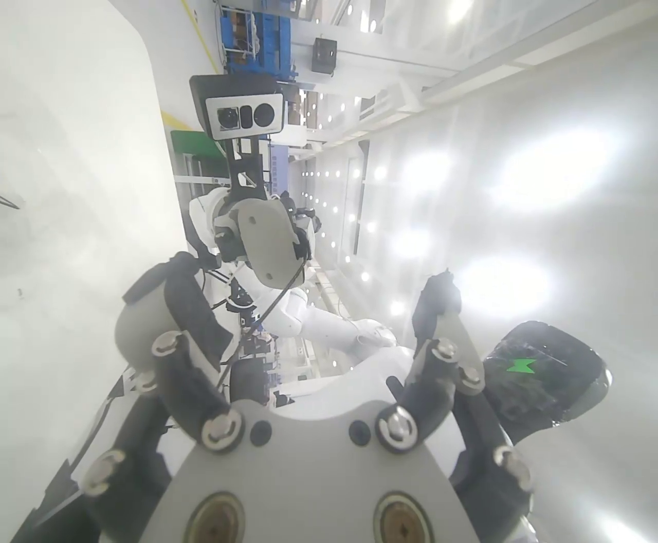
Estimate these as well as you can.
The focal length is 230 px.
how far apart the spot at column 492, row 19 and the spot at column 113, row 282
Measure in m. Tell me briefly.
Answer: approx 4.39 m
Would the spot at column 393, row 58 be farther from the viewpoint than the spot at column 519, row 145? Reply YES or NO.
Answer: YES
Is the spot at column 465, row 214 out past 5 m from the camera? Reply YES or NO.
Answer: NO
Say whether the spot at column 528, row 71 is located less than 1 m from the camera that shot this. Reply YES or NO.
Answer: NO
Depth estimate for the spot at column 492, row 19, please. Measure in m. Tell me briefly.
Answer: About 2.65 m.
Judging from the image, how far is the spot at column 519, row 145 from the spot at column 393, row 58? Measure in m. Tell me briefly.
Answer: Estimated: 2.49 m.
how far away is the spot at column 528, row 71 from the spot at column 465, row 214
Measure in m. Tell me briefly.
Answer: Estimated: 1.38 m.
